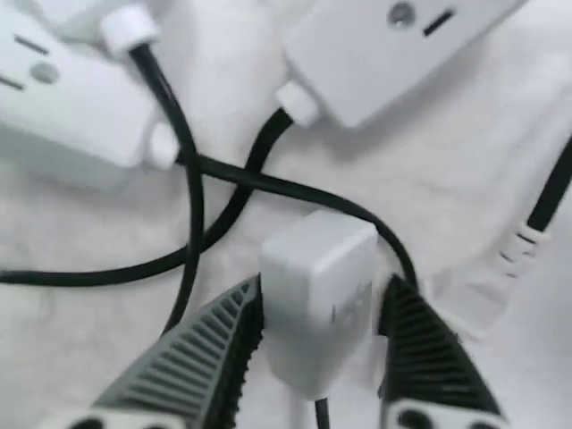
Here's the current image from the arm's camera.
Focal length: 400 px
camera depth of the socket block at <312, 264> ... 3.8 inches
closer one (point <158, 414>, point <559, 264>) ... point <158, 414>
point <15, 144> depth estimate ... 3.7 inches
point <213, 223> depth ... 4.9 inches
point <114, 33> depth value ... 3.5 inches
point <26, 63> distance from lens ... 3.4 inches
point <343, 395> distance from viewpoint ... 6.0 inches
